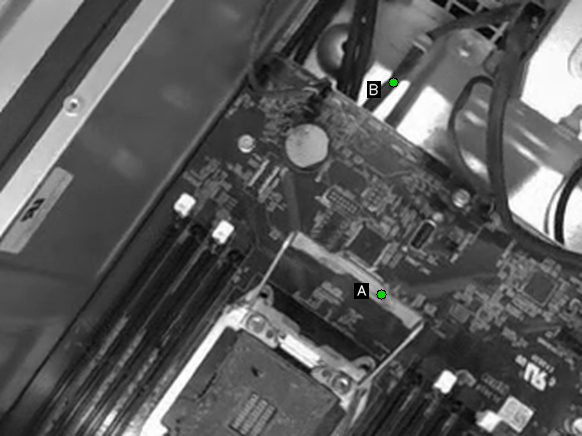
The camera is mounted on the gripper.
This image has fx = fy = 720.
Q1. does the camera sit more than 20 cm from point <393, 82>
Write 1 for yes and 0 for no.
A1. 1

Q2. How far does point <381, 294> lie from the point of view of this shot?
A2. 32.1 cm

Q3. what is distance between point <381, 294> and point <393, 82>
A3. 10.4 cm

